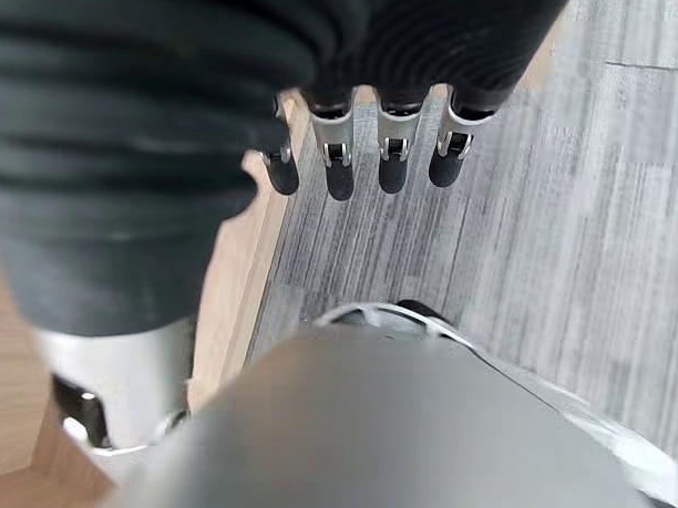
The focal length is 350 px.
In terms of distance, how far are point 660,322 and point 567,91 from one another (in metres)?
0.402

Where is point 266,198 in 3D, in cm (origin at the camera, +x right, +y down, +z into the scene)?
(-13.3, -10.2, 64.2)

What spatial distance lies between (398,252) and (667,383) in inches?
17.27

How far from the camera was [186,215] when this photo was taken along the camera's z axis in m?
0.060

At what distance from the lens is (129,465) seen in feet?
0.290

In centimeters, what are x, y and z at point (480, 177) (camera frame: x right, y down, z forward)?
(24.6, -13.3, 62.9)

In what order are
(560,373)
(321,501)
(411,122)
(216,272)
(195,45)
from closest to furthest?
(195,45) < (321,501) < (411,122) < (560,373) < (216,272)

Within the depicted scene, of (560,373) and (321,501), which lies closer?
(321,501)

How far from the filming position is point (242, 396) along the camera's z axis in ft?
0.451

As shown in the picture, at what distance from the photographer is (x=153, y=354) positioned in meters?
0.071

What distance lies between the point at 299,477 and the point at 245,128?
0.330 feet

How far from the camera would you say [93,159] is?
1.90 inches

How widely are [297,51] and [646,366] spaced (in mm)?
693

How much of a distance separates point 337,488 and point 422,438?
54mm

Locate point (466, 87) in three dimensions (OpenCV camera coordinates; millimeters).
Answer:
(32, -42, 91)

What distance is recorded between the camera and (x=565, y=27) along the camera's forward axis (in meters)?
0.642

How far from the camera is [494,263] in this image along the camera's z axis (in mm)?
599

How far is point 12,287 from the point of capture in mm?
59

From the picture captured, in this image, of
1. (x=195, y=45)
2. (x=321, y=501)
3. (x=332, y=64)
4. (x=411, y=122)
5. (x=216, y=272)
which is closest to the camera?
(x=195, y=45)

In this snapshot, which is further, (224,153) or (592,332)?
(592,332)

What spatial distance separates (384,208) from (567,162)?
0.306 m

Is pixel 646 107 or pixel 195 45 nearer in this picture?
pixel 195 45

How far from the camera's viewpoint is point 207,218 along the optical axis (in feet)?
0.212
